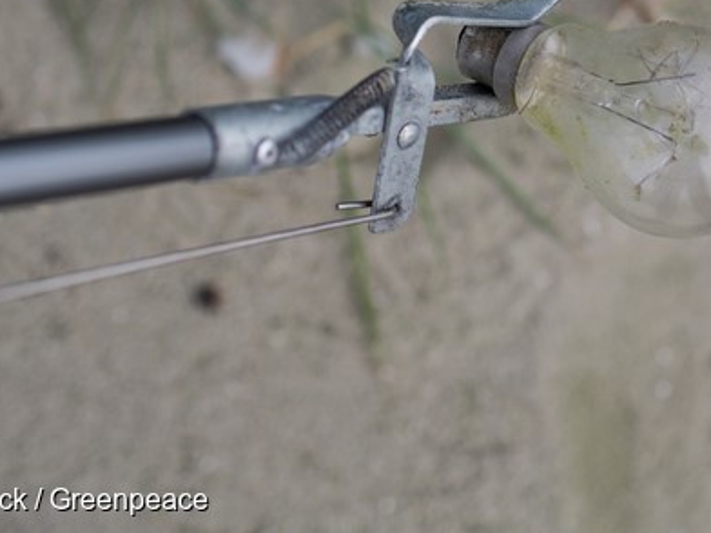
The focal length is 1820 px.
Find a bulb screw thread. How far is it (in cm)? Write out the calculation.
Position in the image: (496, 57)
Opposite edges: (463, 73), (546, 28)
Size in pixels = sqrt((546 - 463)^2 + (73 - 28)^2) = 94 px
Physical size: about 2.8 cm
Distance from the camera = focal length * physical size / size in pixels = 1820 * 2.8 / 94 = 54.2 cm
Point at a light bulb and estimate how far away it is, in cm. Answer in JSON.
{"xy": [653, 120], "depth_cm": 55.1}
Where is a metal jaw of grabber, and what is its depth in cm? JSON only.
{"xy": [401, 100], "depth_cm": 50.1}
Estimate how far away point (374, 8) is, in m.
0.783
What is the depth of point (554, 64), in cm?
54.5
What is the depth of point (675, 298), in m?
0.784
